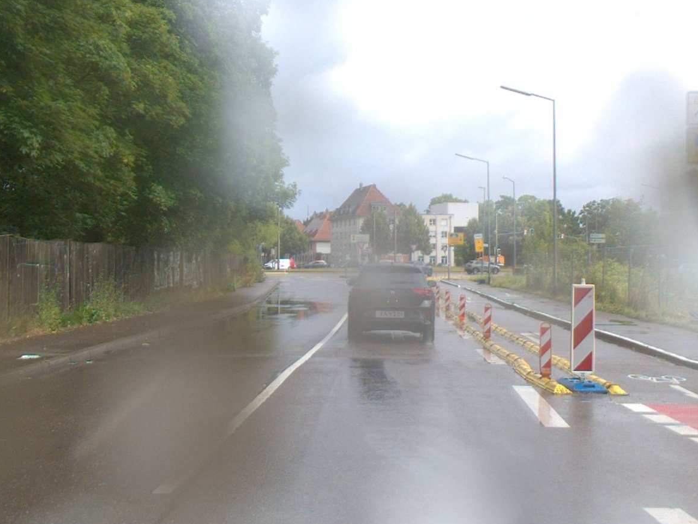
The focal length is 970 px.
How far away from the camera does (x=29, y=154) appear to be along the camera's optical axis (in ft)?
49.8

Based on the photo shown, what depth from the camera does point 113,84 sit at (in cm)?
2161

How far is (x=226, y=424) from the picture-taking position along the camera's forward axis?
9.32m

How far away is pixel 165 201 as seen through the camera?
2659cm

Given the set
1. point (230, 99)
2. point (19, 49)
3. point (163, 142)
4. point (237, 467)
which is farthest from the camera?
point (163, 142)

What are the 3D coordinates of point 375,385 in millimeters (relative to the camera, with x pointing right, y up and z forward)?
(511, -2242, 18542)

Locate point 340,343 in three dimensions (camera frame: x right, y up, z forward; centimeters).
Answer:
(-18, -152, 1904)

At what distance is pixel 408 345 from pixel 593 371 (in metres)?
4.88

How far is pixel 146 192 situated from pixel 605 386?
21.3 metres

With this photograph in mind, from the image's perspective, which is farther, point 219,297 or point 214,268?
point 214,268

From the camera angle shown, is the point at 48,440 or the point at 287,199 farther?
the point at 287,199

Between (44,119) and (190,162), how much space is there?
11713 millimetres

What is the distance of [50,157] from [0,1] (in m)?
4.37

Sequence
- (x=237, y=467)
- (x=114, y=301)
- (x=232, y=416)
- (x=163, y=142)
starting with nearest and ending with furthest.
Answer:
(x=237, y=467), (x=232, y=416), (x=114, y=301), (x=163, y=142)

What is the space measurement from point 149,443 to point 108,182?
17797mm

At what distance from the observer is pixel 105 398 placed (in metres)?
11.4

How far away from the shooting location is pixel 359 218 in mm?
18762

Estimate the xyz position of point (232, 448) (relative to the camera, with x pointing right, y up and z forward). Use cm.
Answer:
(-98, -149, 817)

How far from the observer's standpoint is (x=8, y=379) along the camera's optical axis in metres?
13.3

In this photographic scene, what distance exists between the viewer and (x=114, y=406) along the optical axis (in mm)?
10724

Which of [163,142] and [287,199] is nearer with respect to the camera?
[163,142]

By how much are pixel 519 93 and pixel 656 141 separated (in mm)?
22102

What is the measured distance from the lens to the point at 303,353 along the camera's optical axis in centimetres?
1726
